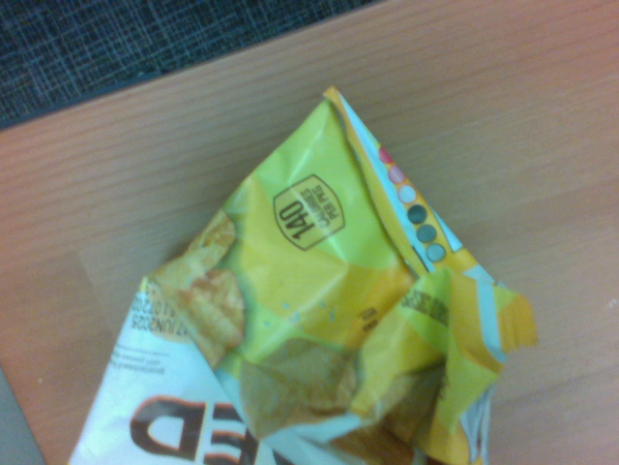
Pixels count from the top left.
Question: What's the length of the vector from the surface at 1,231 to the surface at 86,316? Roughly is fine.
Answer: Just about 3 cm.

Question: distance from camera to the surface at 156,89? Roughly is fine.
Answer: 17 cm from the camera.

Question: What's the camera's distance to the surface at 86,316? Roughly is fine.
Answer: Around 18 cm.

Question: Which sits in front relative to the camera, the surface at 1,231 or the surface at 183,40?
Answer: The surface at 1,231, by the look of it.

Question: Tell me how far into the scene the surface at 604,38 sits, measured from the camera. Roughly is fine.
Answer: 16 cm or so.

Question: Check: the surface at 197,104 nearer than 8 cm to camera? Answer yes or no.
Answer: no

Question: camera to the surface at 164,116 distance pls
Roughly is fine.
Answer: 17 cm or so.

